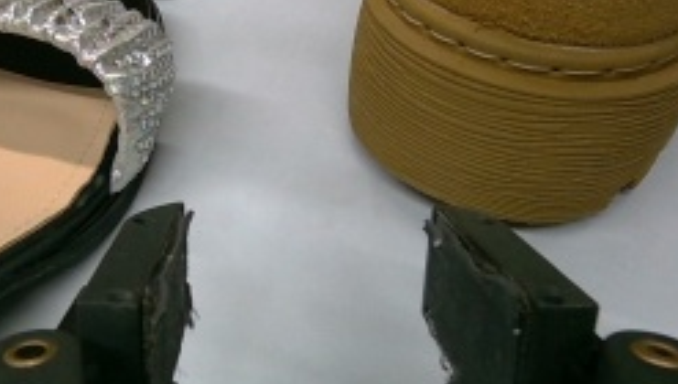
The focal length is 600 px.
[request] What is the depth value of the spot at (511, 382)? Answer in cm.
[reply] 7.4 cm.
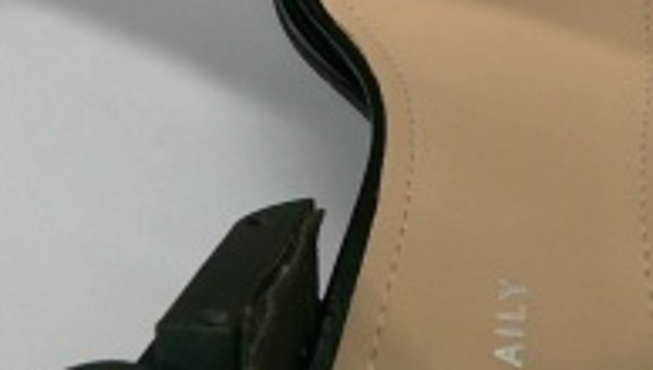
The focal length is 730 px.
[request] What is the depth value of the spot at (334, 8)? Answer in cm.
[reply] 13.9 cm.
